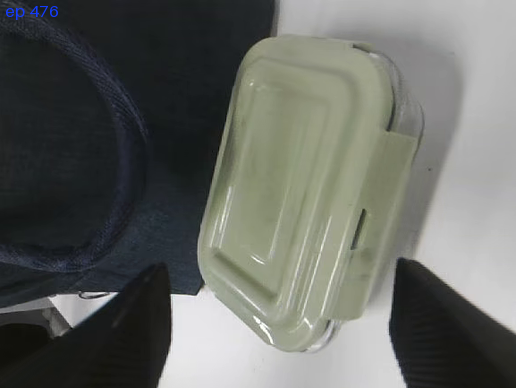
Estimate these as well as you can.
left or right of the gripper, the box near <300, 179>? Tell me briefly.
From what I can see, right.
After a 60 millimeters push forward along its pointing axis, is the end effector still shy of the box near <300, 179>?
yes
